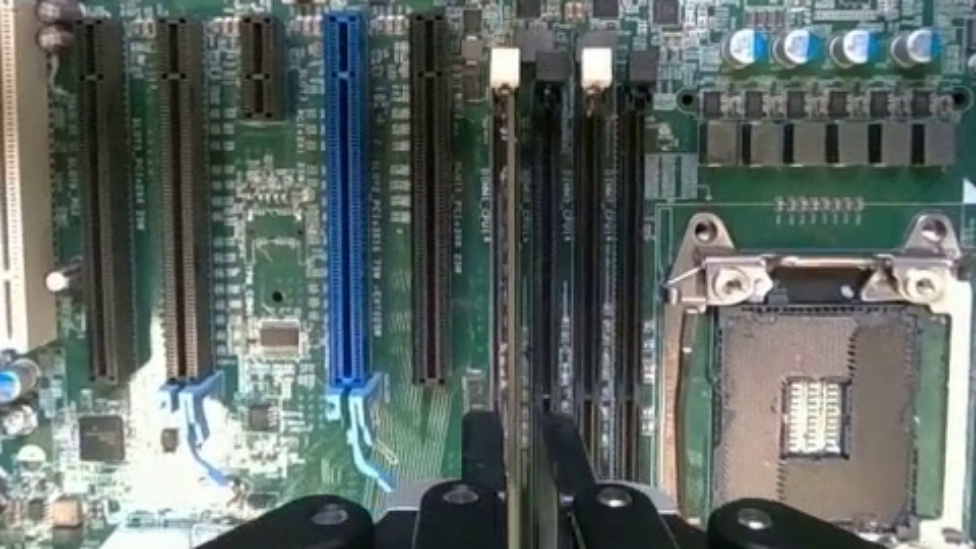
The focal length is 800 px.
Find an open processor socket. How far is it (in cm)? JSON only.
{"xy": [820, 397], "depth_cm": 19.9}
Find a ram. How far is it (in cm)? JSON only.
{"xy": [511, 371], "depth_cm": 19.8}
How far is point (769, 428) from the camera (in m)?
0.199
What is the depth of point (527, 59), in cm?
19.4
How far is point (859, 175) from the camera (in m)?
0.196
